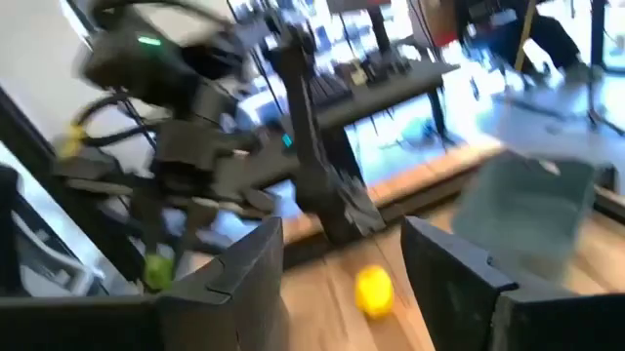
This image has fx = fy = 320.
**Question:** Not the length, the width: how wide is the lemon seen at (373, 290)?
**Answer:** 5.6 centimeters

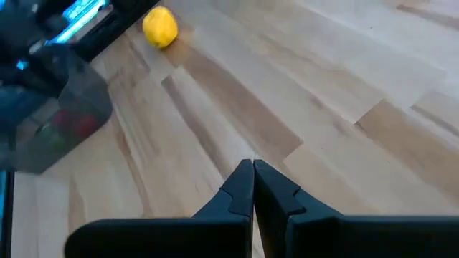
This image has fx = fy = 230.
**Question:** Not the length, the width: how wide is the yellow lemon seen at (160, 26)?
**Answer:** 5.9 centimeters

